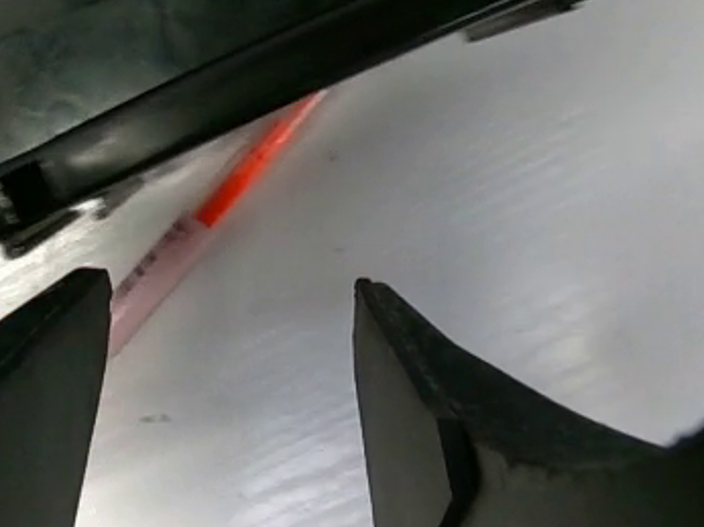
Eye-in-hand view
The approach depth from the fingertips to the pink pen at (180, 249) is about 0.03 m.
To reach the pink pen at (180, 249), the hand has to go left.
